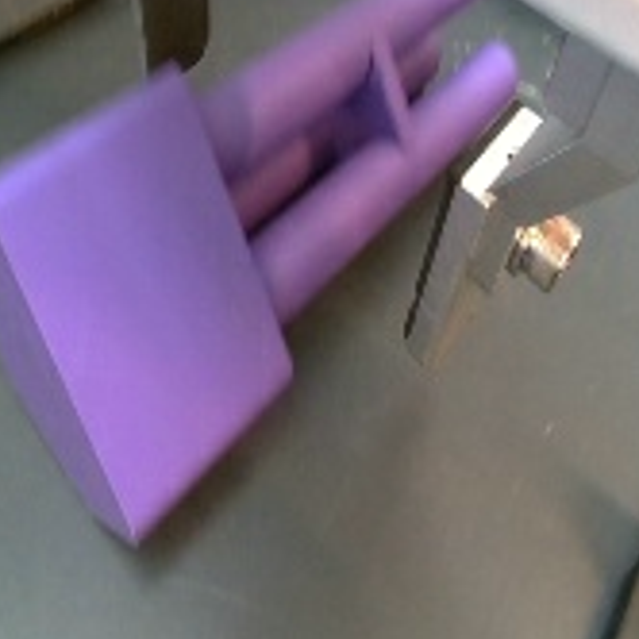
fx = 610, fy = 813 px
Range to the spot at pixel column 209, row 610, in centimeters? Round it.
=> Roughly 12 centimeters
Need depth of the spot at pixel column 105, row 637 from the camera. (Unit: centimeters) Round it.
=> Roughly 11 centimeters
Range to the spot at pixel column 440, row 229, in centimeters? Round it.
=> Roughly 12 centimeters
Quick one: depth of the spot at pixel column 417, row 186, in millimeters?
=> Roughly 160 millimeters
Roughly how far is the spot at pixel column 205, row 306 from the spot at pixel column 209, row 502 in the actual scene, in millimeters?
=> Roughly 36 millimeters
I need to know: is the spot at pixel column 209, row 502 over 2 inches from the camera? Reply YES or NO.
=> YES
